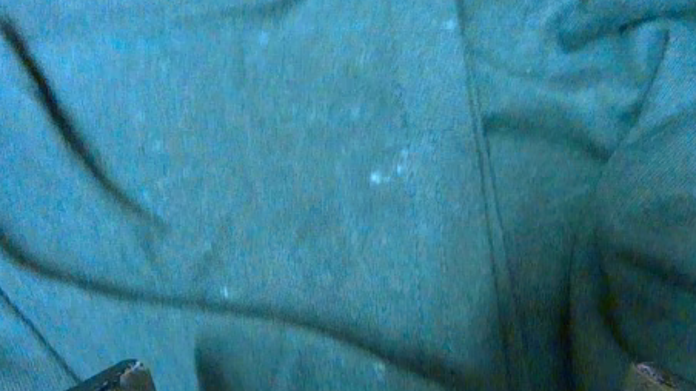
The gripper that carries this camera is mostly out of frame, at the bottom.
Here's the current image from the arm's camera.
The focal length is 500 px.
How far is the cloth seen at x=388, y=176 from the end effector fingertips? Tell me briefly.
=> 0.057m, roughly.
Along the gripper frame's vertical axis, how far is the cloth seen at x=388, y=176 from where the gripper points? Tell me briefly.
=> It's 0.023m up.
